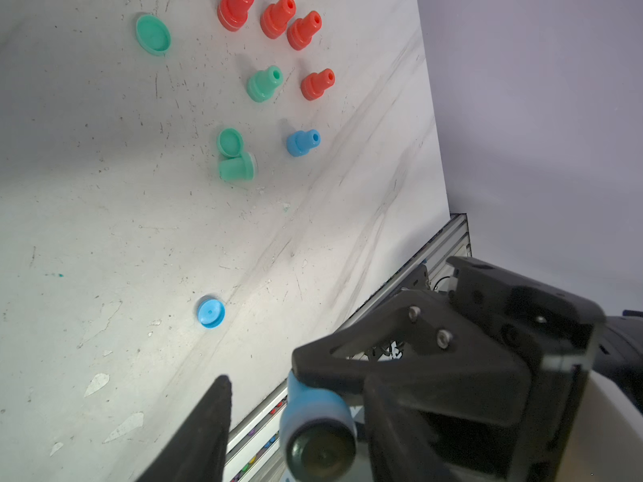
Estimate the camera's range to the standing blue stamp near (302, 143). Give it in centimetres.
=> 30.6 centimetres
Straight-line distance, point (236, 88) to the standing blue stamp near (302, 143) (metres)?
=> 0.086 metres
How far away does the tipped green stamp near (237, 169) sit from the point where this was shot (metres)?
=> 0.258 metres
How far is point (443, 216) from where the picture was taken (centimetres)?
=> 60.1 centimetres
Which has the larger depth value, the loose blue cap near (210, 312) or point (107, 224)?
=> the loose blue cap near (210, 312)
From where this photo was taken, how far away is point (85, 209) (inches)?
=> 7.7 inches
